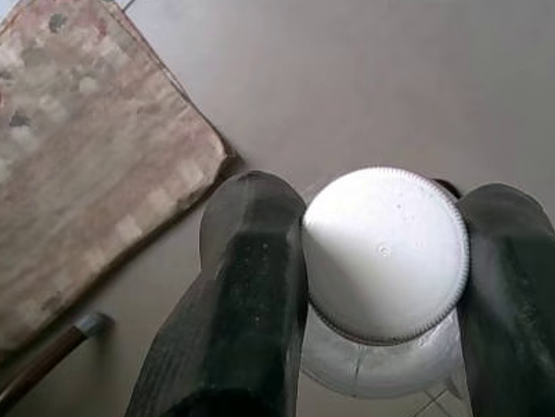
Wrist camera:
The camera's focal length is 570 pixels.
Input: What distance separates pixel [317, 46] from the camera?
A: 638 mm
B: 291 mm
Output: A
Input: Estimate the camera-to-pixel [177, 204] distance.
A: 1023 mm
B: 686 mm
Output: B
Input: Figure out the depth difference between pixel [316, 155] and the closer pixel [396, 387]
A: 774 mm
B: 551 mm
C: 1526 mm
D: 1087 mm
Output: B
